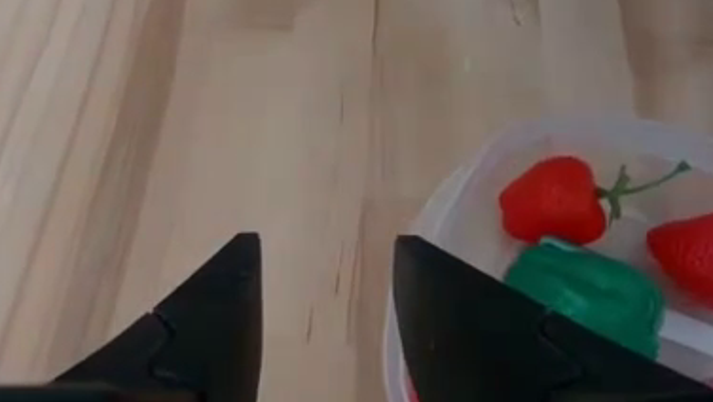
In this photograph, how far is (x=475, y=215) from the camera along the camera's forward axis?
1.009ft

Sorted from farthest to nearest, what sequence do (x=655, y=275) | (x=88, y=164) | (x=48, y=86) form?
(x=48, y=86) → (x=88, y=164) → (x=655, y=275)

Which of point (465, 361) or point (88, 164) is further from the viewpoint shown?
point (88, 164)

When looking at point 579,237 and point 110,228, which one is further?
point 110,228

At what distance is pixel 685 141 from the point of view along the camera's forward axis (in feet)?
0.94

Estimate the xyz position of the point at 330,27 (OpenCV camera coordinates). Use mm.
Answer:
(-16, -103, 360)

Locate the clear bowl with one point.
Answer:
(571, 141)

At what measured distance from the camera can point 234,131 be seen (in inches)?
12.90

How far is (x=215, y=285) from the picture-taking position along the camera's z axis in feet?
0.27

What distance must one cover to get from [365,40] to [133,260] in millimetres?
179

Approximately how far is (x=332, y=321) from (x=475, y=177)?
101 millimetres

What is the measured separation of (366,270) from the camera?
29.4 centimetres

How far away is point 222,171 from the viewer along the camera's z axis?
31.7 centimetres

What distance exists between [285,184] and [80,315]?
0.12 meters

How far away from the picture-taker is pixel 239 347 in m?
0.08

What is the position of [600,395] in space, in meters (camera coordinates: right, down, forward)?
(0.022, 0.018, 0.061)

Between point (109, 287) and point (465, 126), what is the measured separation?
0.652ft

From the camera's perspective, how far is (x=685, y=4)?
1.212 feet
